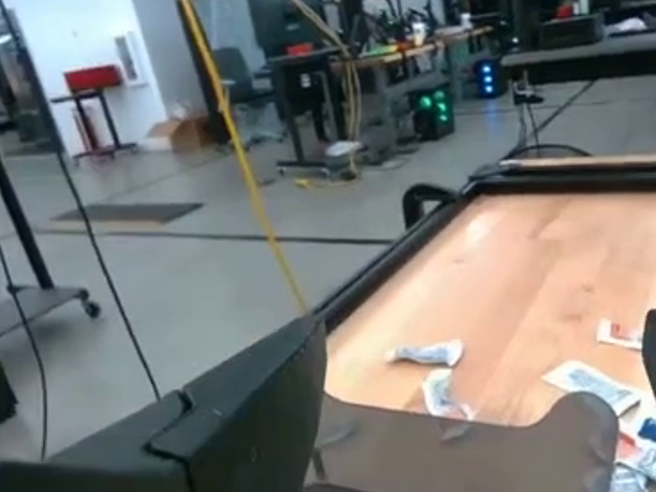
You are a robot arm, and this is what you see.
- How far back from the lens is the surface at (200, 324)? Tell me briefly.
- The surface at (200, 324) is at a depth of 2.64m.
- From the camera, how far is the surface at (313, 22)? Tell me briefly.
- The surface at (313, 22) sits 4.52m from the camera.
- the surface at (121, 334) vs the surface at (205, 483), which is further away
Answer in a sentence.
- Of the surface at (121, 334) and the surface at (205, 483), the one sitting further away is the surface at (121, 334).
